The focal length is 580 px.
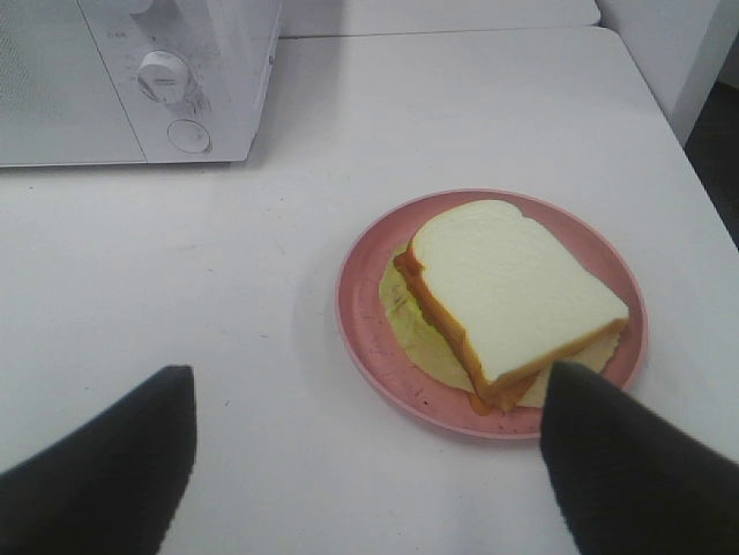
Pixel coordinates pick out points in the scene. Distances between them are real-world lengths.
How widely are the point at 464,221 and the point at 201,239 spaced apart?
0.728ft

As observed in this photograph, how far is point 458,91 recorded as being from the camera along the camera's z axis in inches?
24.05

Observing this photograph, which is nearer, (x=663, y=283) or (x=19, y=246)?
(x=663, y=283)

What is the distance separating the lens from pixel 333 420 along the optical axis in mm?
376

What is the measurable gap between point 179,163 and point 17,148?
13.6 cm

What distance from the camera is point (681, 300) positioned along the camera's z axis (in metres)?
0.425

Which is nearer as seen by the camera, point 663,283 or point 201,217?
point 663,283

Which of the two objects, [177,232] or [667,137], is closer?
[177,232]

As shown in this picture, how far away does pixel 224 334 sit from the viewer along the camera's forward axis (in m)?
0.424

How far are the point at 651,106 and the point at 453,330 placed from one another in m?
0.367

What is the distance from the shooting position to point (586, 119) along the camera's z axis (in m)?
0.570

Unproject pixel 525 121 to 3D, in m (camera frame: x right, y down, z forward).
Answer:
(0.155, -0.131, 0.573)

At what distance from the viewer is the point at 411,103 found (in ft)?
1.970

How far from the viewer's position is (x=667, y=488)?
0.254ft

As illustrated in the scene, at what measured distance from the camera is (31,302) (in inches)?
17.82

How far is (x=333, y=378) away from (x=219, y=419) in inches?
3.08

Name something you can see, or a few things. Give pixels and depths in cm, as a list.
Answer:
- sandwich (508, 294): 37.7 cm
- round pink plate (367, 330): 41.3 cm

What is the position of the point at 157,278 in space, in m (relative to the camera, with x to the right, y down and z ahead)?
(-0.169, 0.019, 0.462)
